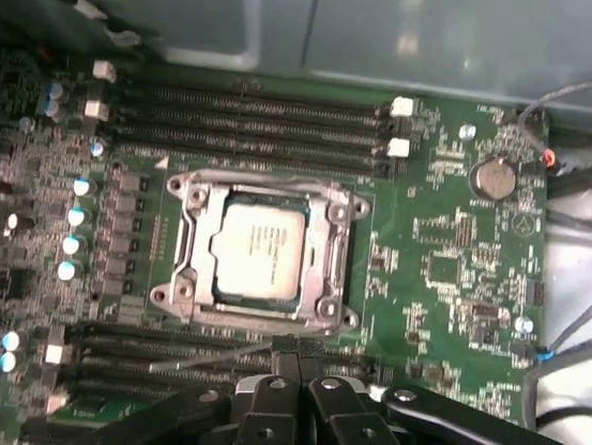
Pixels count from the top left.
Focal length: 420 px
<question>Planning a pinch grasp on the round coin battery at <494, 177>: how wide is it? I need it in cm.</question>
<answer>Roughly 2.3 cm</answer>
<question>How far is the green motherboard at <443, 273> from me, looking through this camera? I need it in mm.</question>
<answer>Roughly 215 mm</answer>
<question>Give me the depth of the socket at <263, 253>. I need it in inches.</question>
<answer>Roughly 8.2 in</answer>
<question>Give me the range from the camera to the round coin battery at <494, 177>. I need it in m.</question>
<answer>Roughly 0.215 m</answer>
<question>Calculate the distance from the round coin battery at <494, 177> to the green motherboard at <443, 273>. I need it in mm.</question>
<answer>Roughly 56 mm</answer>
